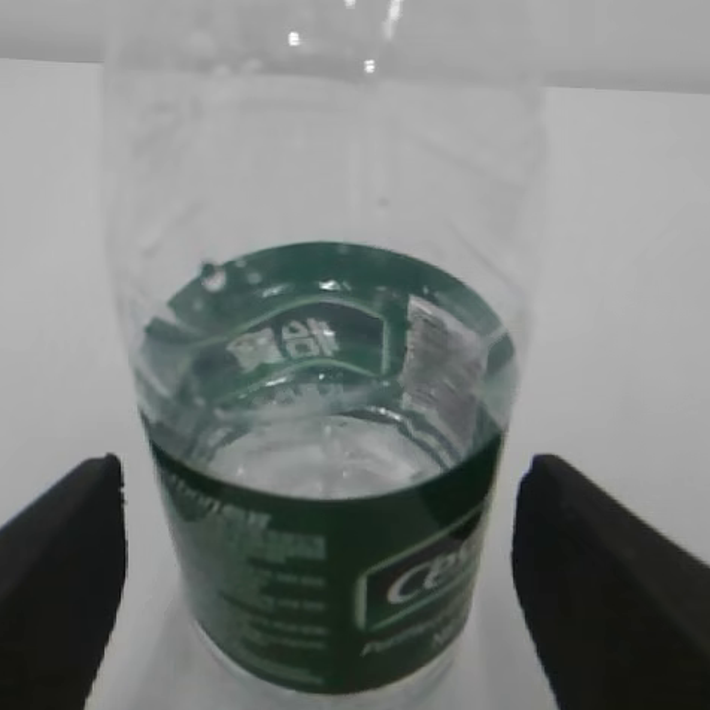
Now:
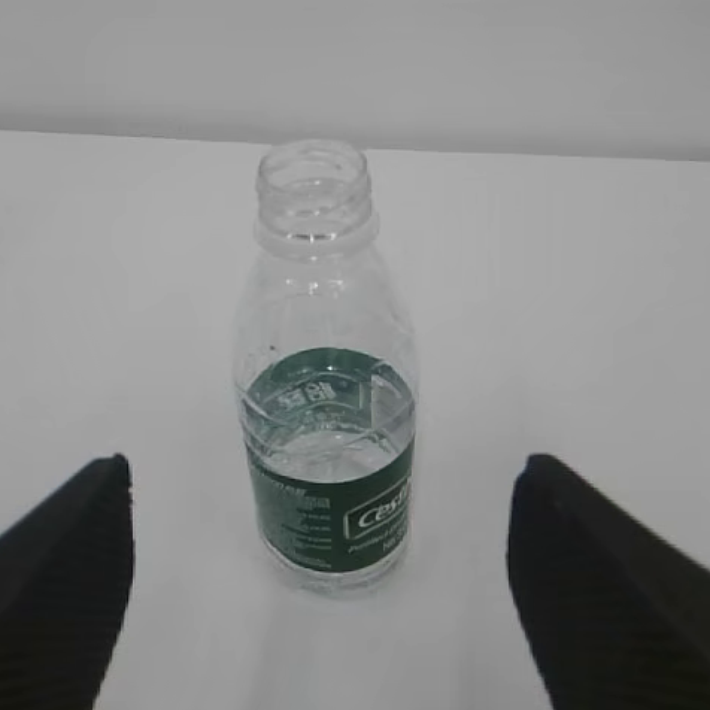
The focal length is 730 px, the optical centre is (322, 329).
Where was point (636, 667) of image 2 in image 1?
on the gripper
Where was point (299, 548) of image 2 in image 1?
[254, 642]
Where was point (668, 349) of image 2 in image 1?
out of view
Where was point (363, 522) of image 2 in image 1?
[397, 594]
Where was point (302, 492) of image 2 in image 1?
[261, 522]
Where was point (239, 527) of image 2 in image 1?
[156, 589]
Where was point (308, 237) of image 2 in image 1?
out of view
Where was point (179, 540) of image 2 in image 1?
hidden
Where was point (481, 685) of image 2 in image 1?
out of view
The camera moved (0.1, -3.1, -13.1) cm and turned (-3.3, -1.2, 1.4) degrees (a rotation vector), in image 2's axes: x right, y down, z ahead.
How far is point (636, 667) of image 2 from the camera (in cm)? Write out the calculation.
Same point in image 1: it moves with the camera, so can't triangulate
Estimated depth ≈ 7.9 cm
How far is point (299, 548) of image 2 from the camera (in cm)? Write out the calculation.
Same point in image 1: (254, 642)
Lens distortion: small
With the camera's turn undone = (254, 642) rotated by (3.3, 1.2, -1.4) degrees = (278, 594)
Shift in y = 594 - 548 = 46 px
Pixels from centre = 594 - 329 = 265 px
Depth = (focal length * move down - pixels from centre * move ahead) / shift = (730 * (-3.1) - 265 * (-13.1)) / 46 = (-2263 - (-3471.5)) / 46 = 1208.5 / 46 = 26.3 cm
